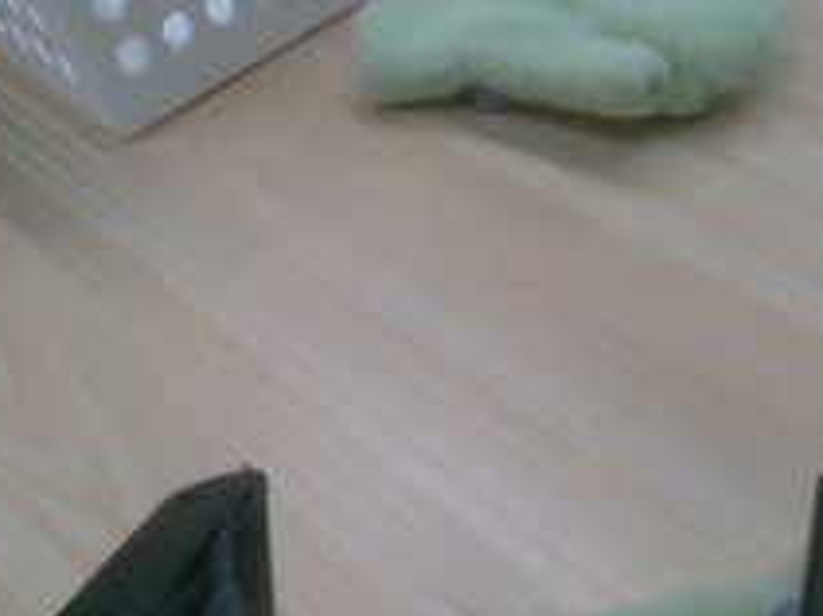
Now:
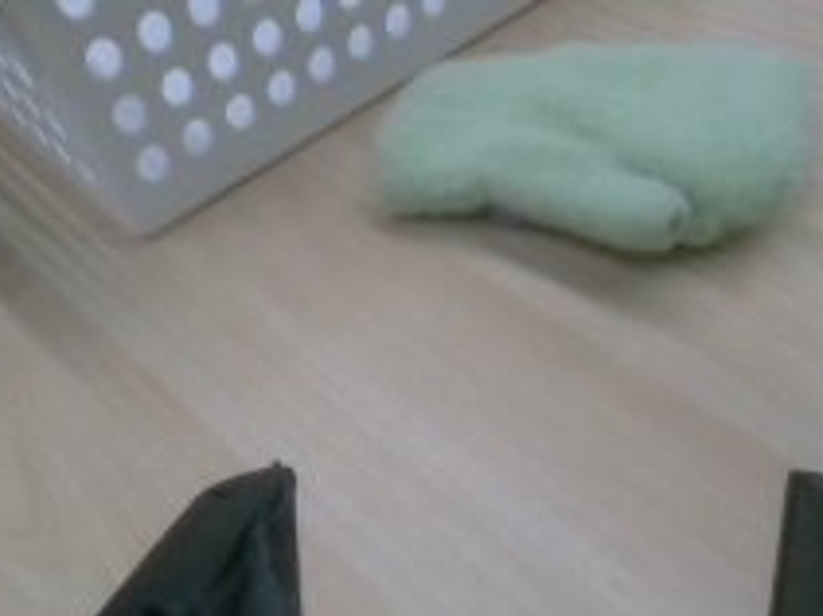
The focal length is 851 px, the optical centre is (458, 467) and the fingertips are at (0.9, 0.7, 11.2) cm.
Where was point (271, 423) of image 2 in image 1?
[256, 297]
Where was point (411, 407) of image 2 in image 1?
[396, 276]
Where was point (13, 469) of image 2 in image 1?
out of view
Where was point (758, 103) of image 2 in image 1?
out of view
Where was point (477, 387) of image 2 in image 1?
[462, 255]
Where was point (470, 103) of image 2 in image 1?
out of view
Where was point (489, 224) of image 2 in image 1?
[471, 109]
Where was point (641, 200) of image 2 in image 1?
[622, 62]
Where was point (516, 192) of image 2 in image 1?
[497, 66]
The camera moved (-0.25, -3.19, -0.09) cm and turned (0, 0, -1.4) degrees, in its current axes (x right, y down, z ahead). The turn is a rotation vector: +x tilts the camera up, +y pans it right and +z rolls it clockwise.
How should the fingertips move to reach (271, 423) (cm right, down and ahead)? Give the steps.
Match in image 1: (256, 297)
Lens distortion: small
Corrected for the turn = (256, 297) rotated by (0, 0, 1.4) degrees = (260, 292)
Disparity in y = 292 - 423 = -131 px
Pixels from centre = 292 - 467 = -175 px
Depth = (focal length * move down - pixels from centre * move ahead) / disparity = (851 * (-3.19) - (-175) * (-0.09)) / (-131) = (-2714.69 - 15.75) / (-131) = -2730.44 / (-131) = 20.8 cm
Right of the camera = (x - centre x) * depth / focal length = (271 - 458) * 20.8 / 851 = -4.6 cm
Down from the camera = (y - centre y) * depth / focal length = (423 - 467) * 20.8 / 851 = -1.1 cm
From the fingertips = (right, down, depth) - fingertips = (-4.6, -1.1, 20.8) - (0.9, 0.7, 11.2) = (-5.5, -1.8, 9.6) cm
Between the fingers? no
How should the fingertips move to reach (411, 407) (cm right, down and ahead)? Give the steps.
Match in image 1: (396, 276)
Lens distortion: small
Corrected for the turn = (396, 276) rotated by (0, 0, 1.4) degrees = (401, 275)
Disparity in y = 275 - 407 = -132 px
Pixels from centre = 275 - 467 = -192 px
Depth = (focal length * move down - pixels from centre * move ahead) / disparity = (851 * (-3.19) - (-192) * (-0.09)) / (-132) = (-2714.69 - 17.28) / (-132) = -2731.97 / (-132) = 20.7 cm
Right of the camera = (x - centre x) * depth / focal length = (411 - 458) * 20.7 / 851 = -1.1 cm
Down from the camera = (y - centre y) * depth / focal length = (407 - 467) * 20.7 / 851 = -1.5 cm
From the fingertips = (right, down, depth) - fingertips = (-1.1, -1.5, 20.7) - (0.9, 0.7, 11.2) = (-2.0, -2.2, 9.5) cm
Between the fingers? no
